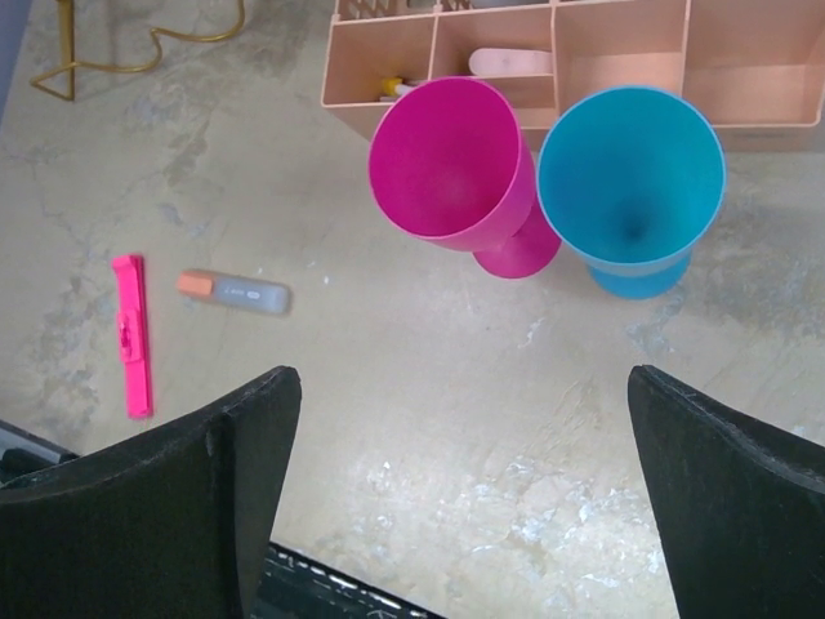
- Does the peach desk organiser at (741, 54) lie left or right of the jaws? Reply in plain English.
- For alignment with the peach desk organiser, the direction of travel is right.
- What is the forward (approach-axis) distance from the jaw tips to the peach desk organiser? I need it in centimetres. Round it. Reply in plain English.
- The fingertips would come level with the peach desk organiser after a forward move of 30 cm.
